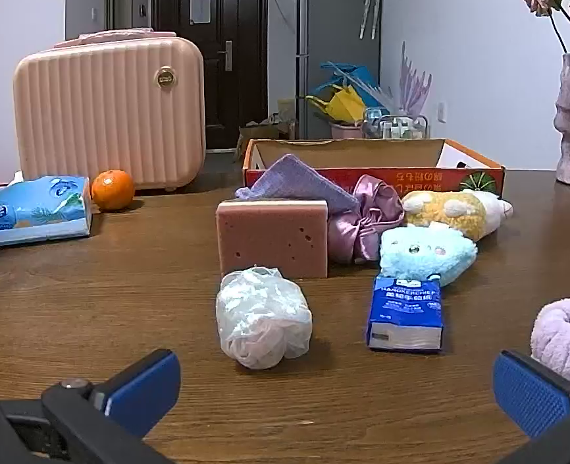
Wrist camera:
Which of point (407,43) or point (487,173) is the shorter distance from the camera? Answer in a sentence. Point (487,173) is closer to the camera.
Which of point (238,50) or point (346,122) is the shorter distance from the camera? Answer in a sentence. Point (346,122) is closer to the camera.
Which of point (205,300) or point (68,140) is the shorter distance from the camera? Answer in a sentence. Point (205,300) is closer to the camera.
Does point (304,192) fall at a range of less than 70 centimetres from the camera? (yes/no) yes
